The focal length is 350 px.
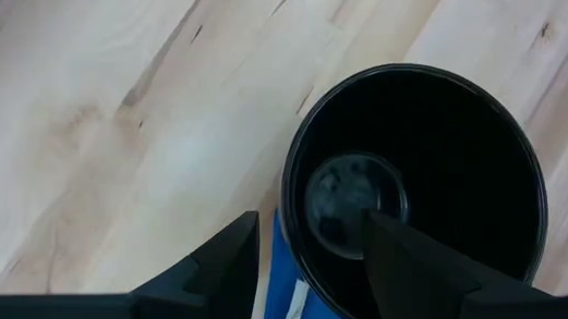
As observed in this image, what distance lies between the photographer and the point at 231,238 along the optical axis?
82 mm

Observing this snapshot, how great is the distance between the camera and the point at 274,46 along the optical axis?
231mm

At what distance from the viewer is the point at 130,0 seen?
0.727 feet

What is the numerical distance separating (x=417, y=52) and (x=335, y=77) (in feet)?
0.198

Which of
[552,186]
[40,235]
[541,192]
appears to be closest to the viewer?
[541,192]

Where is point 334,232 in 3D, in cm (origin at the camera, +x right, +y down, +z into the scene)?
(3.0, 4.4, 21.4)

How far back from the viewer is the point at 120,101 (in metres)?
0.217

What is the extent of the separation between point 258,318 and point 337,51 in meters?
0.179

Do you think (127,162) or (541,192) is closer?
(541,192)

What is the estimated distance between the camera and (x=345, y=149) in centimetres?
21.5

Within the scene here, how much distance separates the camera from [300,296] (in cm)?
21.2

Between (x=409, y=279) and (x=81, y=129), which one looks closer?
(x=409, y=279)

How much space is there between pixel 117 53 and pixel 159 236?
117 mm

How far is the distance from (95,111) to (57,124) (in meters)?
0.024

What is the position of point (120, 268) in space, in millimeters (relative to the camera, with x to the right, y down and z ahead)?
(-100, 66, 211)

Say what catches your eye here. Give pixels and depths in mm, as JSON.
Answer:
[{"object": "mug", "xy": [414, 183], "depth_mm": 211}]

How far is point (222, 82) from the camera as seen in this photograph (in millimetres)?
225

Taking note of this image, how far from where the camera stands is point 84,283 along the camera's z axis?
20.8 cm
